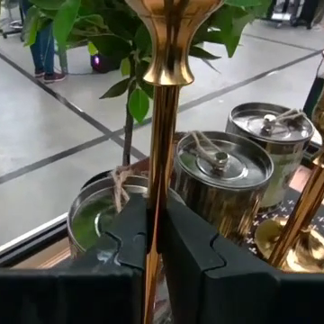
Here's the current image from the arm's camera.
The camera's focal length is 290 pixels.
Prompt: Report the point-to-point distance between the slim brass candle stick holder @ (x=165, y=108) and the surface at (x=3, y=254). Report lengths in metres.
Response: 0.414 meters.

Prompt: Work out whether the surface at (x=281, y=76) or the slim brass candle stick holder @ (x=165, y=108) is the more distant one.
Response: The surface at (x=281, y=76).

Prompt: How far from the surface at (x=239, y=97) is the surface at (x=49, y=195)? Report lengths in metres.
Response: 1.779 meters.

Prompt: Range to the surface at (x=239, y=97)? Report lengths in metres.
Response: 2.608 meters.

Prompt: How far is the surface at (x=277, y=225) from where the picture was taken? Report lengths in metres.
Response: 0.299 meters.

